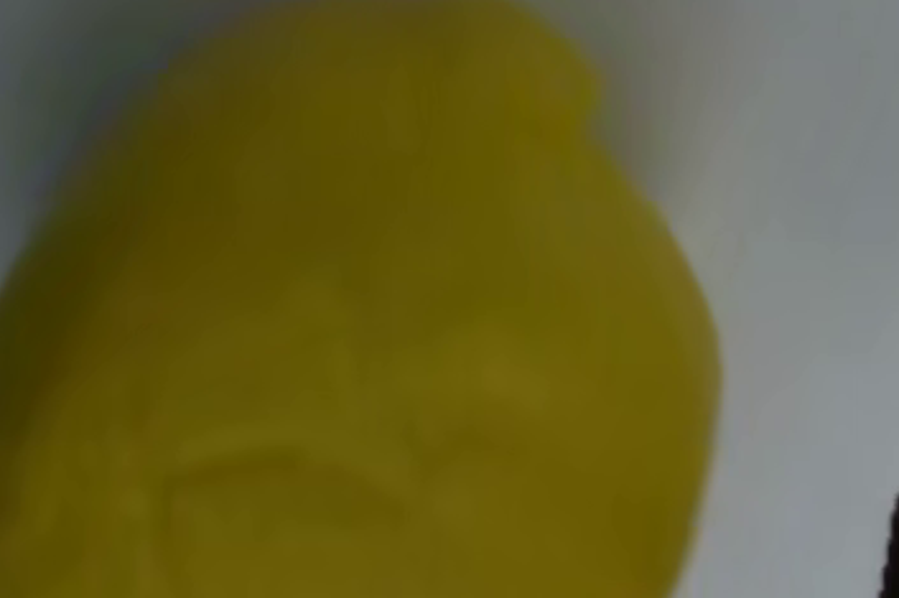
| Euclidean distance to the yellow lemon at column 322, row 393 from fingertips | 1.3 centimetres |
